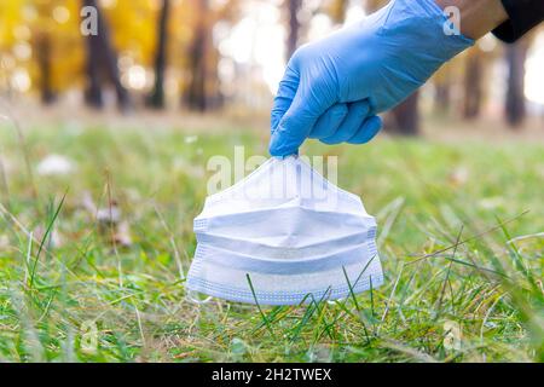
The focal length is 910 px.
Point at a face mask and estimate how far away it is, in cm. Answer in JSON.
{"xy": [284, 238], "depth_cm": 81.2}
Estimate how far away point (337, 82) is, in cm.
95.2
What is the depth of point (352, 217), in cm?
84.8
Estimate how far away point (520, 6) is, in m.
0.953
